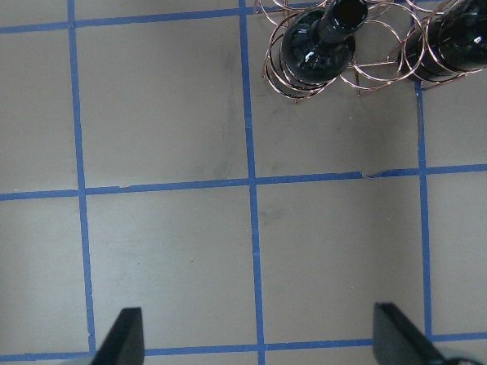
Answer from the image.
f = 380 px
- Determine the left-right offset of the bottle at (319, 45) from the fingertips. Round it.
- right by 7 centimetres
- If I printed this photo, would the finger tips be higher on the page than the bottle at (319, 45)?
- no
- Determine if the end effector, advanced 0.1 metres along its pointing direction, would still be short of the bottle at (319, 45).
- yes
